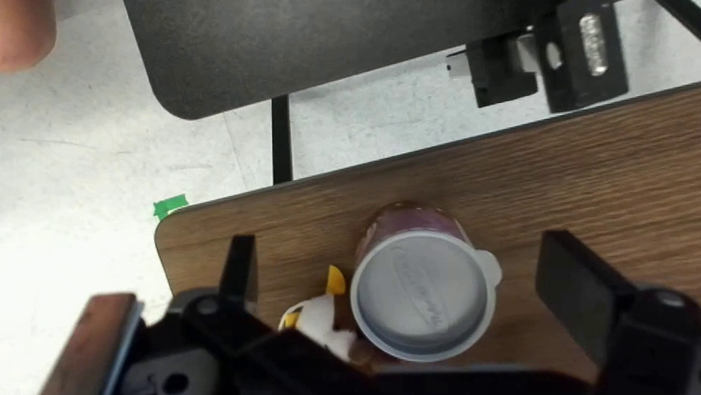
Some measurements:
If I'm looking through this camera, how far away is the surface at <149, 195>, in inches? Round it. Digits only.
42

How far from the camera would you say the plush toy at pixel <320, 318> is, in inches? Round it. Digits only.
12

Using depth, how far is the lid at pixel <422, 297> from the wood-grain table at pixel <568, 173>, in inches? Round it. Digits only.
5

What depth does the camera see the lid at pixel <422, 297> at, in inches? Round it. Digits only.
9

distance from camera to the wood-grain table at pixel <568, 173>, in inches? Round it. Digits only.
12

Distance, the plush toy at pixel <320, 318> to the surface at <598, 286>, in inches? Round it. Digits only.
7

